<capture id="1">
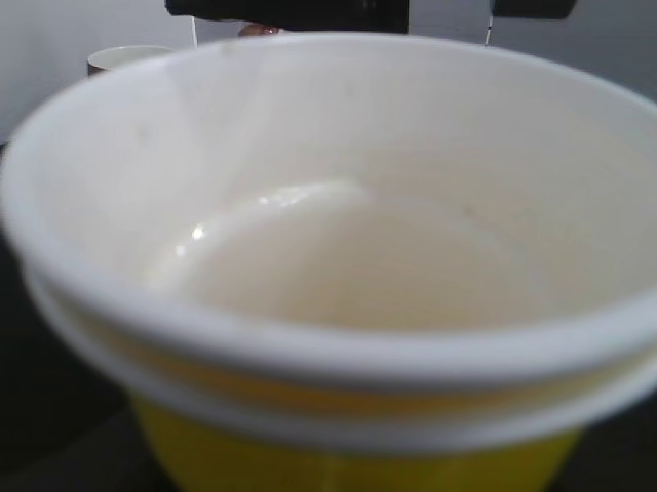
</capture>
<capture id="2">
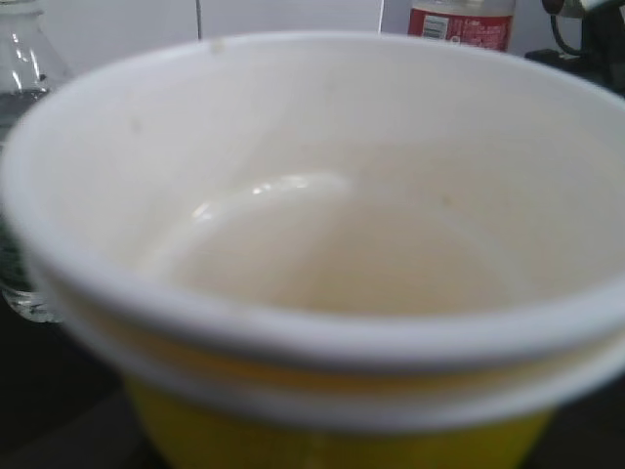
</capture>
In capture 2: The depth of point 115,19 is 460 millimetres.
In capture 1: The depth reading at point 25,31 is 488 millimetres.
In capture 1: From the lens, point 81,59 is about 552 millimetres away.
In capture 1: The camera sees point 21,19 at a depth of 482 millimetres.
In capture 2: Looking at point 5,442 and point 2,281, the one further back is point 2,281.
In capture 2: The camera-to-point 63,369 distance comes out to 222 millimetres.
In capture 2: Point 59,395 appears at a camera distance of 210 millimetres.
